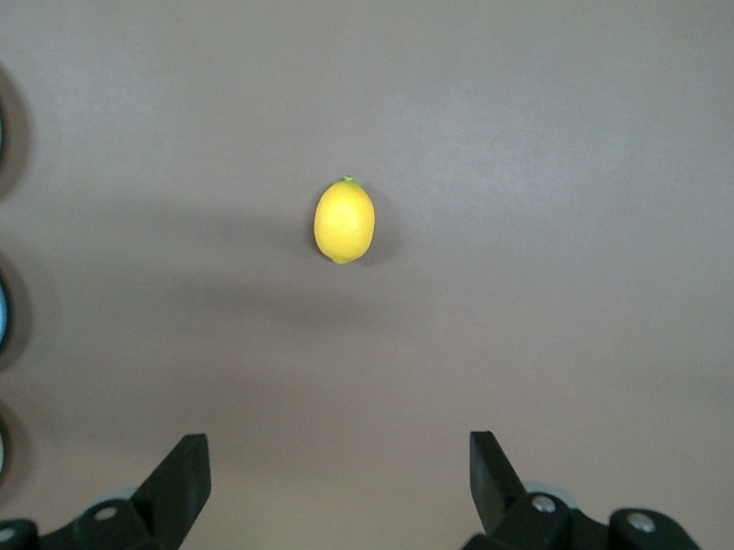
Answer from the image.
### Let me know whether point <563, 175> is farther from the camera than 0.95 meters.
No.

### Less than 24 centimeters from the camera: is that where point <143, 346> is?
No.

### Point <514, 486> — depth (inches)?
About 4.6 inches.

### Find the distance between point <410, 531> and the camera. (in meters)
About 0.570 meters.

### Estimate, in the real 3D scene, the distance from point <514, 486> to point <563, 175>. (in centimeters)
About 42.4 centimeters.

